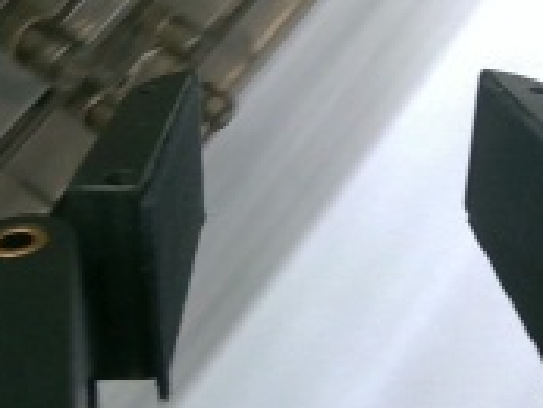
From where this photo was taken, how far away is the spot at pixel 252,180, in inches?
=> 8 inches
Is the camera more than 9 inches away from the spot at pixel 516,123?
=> no
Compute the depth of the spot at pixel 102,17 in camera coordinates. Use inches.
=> 5 inches
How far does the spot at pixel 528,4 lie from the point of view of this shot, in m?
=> 0.21 metres
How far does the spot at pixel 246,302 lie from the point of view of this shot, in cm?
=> 20 centimetres
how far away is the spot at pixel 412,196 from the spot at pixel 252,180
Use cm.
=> 5 centimetres
